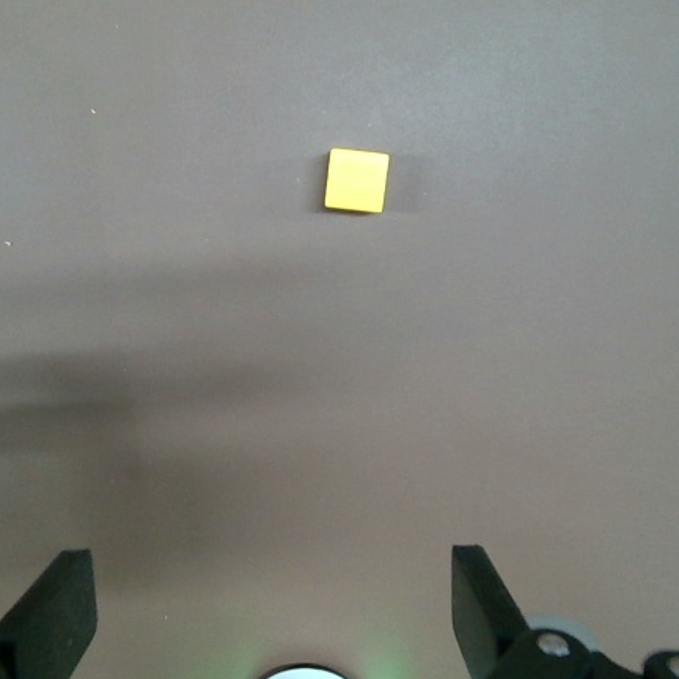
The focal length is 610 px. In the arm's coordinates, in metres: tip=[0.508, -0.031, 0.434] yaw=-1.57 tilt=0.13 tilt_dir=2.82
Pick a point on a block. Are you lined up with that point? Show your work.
Block: at (357, 181)
Going straight down, the gripper lands at: (317, 287)
Offset right in the image ≈ 0.036 m
Offset up in the image ≈ 0.100 m
Image right, in the arm's axes = (cos(yaw), sin(yaw)) = (cos(-1.57), sin(-1.57)) = (0.001, -1.000)
Image up, in the arm's axes = (-sin(yaw), cos(yaw)) = (1.000, 0.001)
Move = offset right · image right + offset up · image up = 0.036 · (0.001, -1.000) + 0.100 · (1.000, 0.001) = (0.100, -0.036) m
New position = tip + move = (0.508, -0.031) + (0.100, -0.036) = (0.608, -0.067) m
Distance to move = √(0.100² + (-0.036)²) = 0.106 m
Lined up (within 0.02 m)? 0.106 ≥ 0.02, so no
